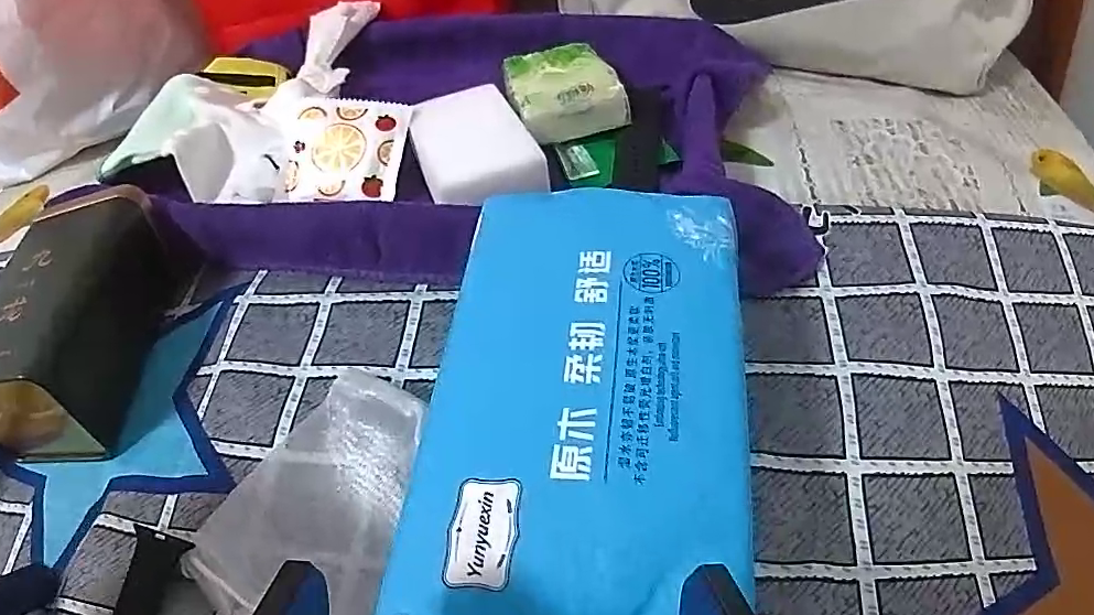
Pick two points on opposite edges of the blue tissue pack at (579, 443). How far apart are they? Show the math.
Actual size ≈ 8.4 cm
Endpoints: (423, 431), (748, 456)
Apparent size = √((748 - 423)² + (456 - 431)²) = 326 px
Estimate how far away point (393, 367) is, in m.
0.268
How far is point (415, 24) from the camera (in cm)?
39.8
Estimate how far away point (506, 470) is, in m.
0.164
